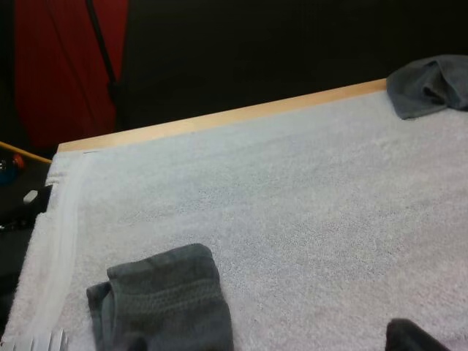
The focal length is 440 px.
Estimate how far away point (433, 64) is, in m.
0.784
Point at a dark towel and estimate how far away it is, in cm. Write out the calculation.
Location: (161, 303)
Edges: (92, 318), (221, 295)
Apparent size = √((221 - 92)² + (318 - 295)²) = 131 px
Real size ≈ 14.4 cm
Depth = focal length × real size / apparent size = 440 × 14.4 / 131 = 48.4 cm
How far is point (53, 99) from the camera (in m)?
1.269
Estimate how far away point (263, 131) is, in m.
0.801
